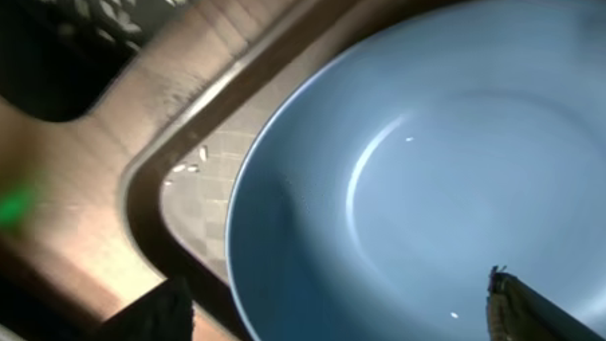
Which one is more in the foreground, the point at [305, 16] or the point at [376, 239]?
point at [305, 16]
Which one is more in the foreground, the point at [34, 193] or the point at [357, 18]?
point at [357, 18]
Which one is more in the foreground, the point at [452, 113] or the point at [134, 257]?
point at [452, 113]
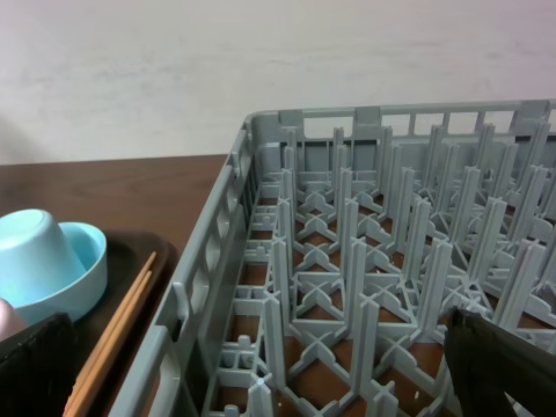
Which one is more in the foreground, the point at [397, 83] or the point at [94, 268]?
point at [94, 268]
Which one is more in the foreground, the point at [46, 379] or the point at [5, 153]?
point at [46, 379]
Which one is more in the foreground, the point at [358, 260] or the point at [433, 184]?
point at [358, 260]
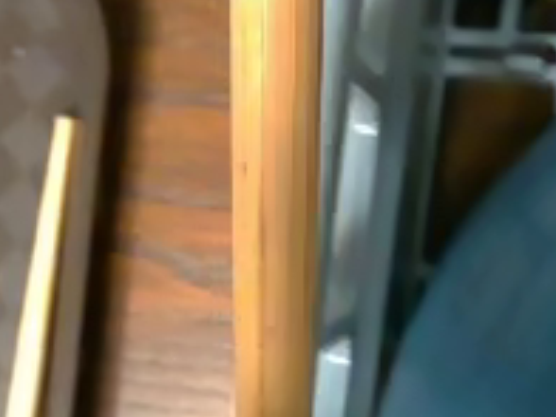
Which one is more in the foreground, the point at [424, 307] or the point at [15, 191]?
point at [424, 307]
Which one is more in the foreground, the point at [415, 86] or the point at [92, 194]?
point at [415, 86]
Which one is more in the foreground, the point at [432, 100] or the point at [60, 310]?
point at [432, 100]
